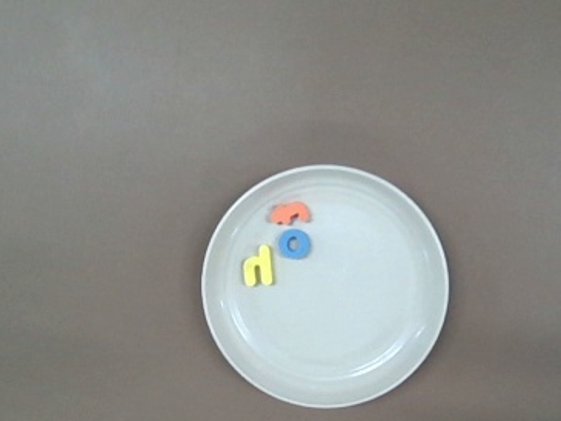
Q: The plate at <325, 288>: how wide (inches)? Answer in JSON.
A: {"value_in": 7.8}
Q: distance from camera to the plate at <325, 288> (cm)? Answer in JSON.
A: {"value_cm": 49.9}
